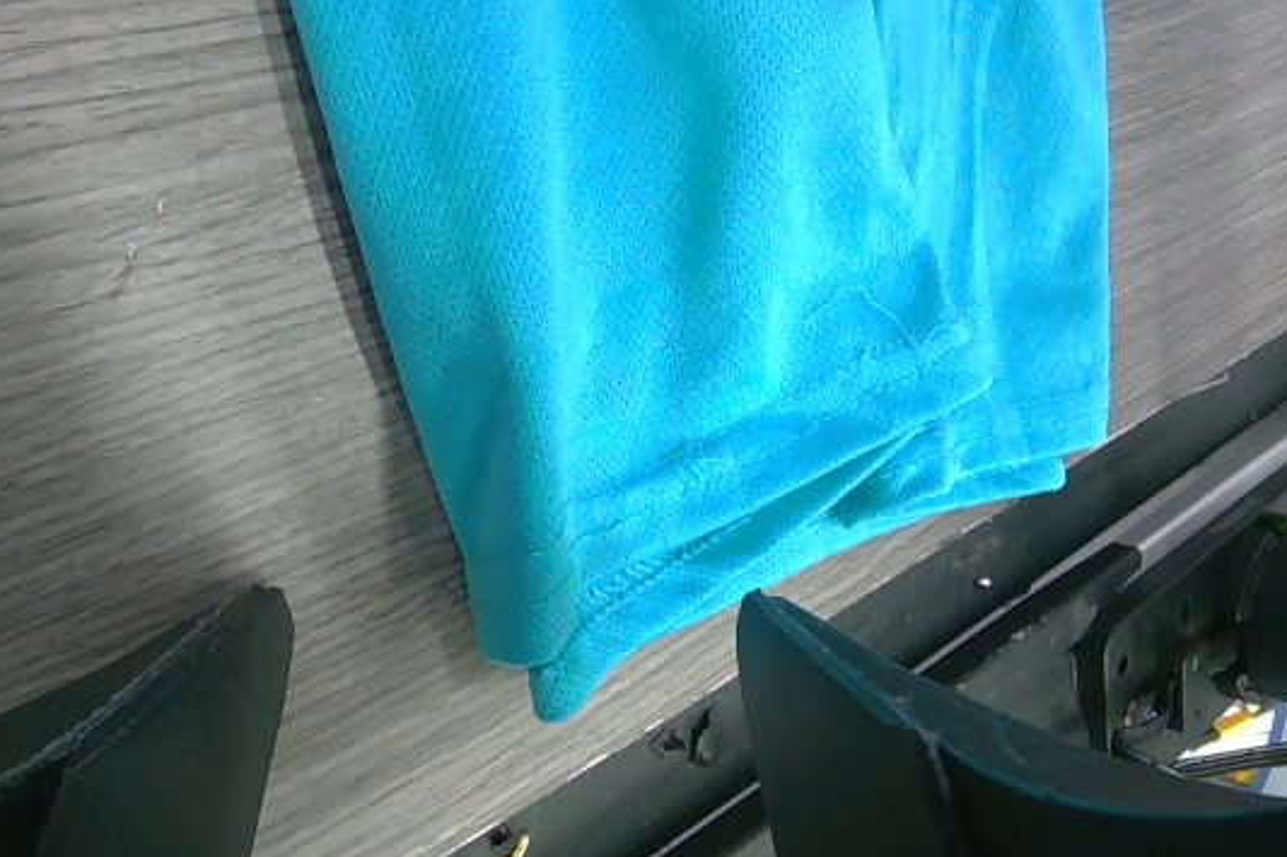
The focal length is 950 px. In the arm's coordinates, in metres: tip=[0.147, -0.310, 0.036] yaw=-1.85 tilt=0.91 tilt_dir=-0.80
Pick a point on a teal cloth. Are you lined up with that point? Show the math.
Teal cloth: at (730, 201)
Where the gripper would land if lowered straight down: (466, 601)
Error right in the image ≈ 0.050 m
Error up in the image ≈ 0.068 m
Image right, in the arm's axes = (cos(yaw), sin(yaw)) = (cos(-1.85), sin(-1.85)) = (-0.276, -0.961)
Image up, in the arm's axes = (-sin(yaw), cos(yaw)) = (0.961, -0.276)
Move = error right × image right + error up × image up = 0.050 × (-0.276, -0.961) + 0.068 × (0.961, -0.276) = (0.052, -0.067) m
Target = tip + move = (0.147, -0.310) + (0.052, -0.067) = (0.199, -0.377) m
Distance to move = √(0.052² + (-0.067)²) = 0.085 m
Lined up (within 0.02 m)? 0.085 ≥ 0.02, so no
